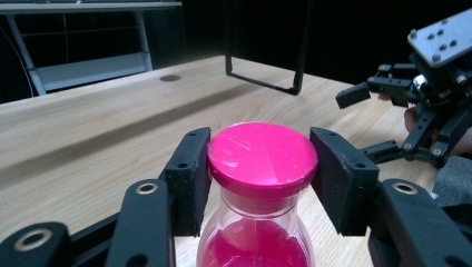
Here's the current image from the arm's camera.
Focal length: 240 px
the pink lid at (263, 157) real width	1.4 in
